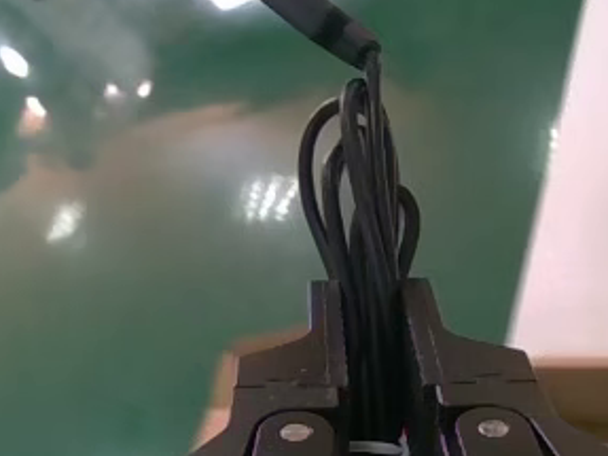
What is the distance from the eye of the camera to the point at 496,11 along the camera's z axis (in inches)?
69.58

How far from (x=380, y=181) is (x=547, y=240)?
323mm

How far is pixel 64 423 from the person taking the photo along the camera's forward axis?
1.80 meters

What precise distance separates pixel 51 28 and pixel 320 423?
3090 mm

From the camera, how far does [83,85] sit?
8.666 ft

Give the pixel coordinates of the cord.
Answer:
(356,198)

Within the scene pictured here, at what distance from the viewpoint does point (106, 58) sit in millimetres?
2636

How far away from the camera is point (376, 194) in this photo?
0.17 meters

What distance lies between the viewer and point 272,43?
2.16m

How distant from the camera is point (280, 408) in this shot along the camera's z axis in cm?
12.7

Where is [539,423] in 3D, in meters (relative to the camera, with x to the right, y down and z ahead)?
(0.032, 0.026, 0.123)

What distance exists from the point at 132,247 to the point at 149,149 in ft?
0.98

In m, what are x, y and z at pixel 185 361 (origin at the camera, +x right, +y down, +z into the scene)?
(-0.219, 0.248, 1.694)

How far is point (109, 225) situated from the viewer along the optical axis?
212.3cm

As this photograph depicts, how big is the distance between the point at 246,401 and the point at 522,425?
0.04 meters
